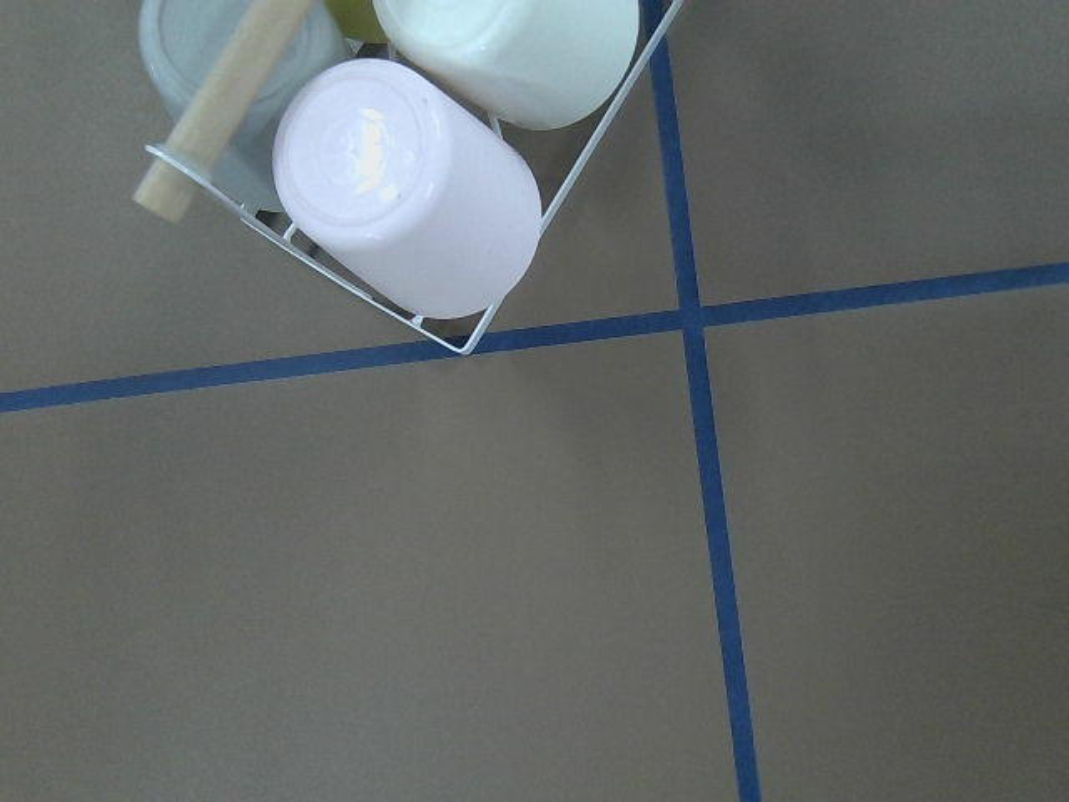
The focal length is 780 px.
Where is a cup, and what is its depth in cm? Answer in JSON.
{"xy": [391, 176], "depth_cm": 22.8}
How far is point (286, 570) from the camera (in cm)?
39.1
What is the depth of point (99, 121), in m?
0.41
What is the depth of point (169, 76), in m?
0.24
